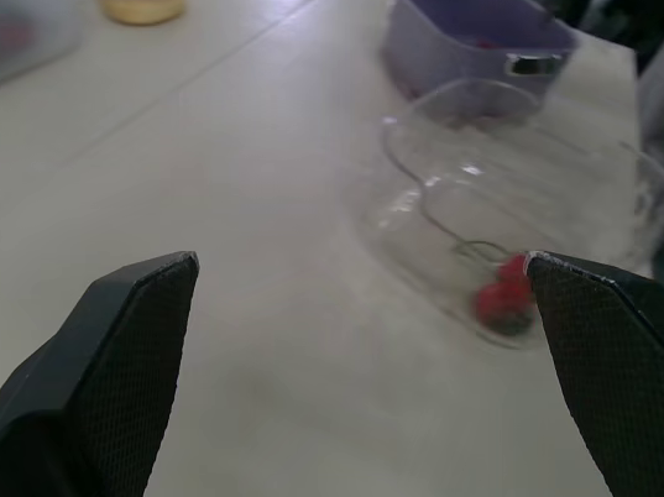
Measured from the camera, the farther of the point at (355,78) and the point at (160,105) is the point at (355,78).
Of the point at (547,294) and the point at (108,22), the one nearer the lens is the point at (547,294).
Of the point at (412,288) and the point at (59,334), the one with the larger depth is the point at (412,288).
